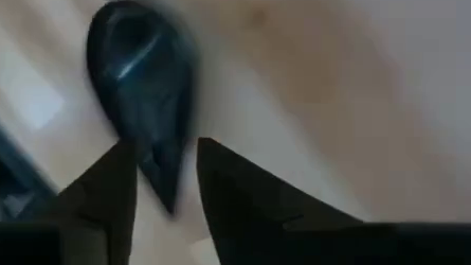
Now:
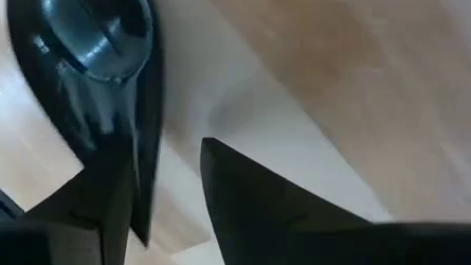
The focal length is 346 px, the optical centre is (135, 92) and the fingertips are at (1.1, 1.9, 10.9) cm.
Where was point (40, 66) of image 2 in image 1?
[110, 92]
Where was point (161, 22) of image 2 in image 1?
[194, 58]
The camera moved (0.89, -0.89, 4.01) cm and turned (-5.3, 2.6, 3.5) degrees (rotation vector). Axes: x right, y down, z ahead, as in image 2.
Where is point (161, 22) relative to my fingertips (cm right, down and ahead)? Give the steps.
In image 1: (194, 58)
Lens distortion: small, but there's too little parallax to triangulate reliably
Depth ≈ 9.7 cm
Right of the camera = (x - centre x) * depth / focal length = (161 - 135) * 9.7 / 346 = 0.7 cm
Down from the camera = (y - centre y) * depth / focal length = (22 - 92) * 9.7 / 346 = -2.0 cm
Offset = (right, down, depth) - fingertips = (0.7, -2.0, 9.7) - (1.1, 1.9, 10.9) = (-0.4, -3.9, -1.2) cm
If I closed now, would that point be between the fingertips? no
